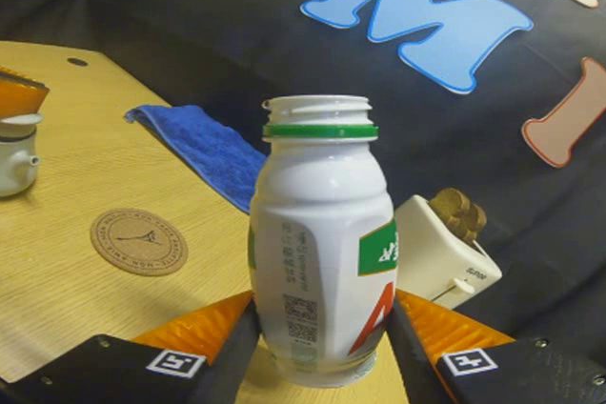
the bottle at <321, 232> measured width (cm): 5.2
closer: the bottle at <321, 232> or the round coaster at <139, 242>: bottle
